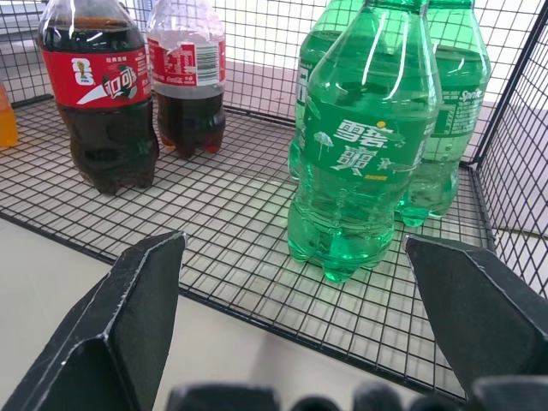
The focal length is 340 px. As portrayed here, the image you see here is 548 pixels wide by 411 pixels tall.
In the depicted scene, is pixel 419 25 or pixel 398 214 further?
pixel 398 214

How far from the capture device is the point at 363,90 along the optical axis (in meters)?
0.143

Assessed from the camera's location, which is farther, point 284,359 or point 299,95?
point 299,95

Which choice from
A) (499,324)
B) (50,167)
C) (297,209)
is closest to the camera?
(499,324)

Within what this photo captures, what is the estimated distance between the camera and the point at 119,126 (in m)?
0.233

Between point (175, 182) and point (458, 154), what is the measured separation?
219 mm

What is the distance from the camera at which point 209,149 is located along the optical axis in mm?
329

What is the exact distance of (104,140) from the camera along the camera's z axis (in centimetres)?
23.5

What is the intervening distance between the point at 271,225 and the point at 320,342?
98mm

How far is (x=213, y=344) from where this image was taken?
0.547ft

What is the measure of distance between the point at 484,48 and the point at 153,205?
24.9cm

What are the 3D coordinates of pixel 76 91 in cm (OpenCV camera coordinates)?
(-12.3, -7.2, 21.2)

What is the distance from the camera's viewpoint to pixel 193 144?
0.316 m

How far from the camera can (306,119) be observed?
0.168 metres

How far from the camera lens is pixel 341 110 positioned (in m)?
0.146

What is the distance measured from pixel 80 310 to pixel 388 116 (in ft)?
0.423

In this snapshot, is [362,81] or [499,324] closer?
[499,324]

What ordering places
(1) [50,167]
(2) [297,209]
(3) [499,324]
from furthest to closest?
(1) [50,167] → (2) [297,209] → (3) [499,324]

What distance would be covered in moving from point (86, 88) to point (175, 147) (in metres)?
0.111

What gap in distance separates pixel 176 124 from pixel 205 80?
0.048 metres

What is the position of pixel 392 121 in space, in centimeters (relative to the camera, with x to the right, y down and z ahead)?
(5.1, -3.5, 14.2)

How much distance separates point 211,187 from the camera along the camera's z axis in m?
0.288

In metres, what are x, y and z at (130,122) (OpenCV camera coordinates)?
(-0.098, -0.058, 0.237)
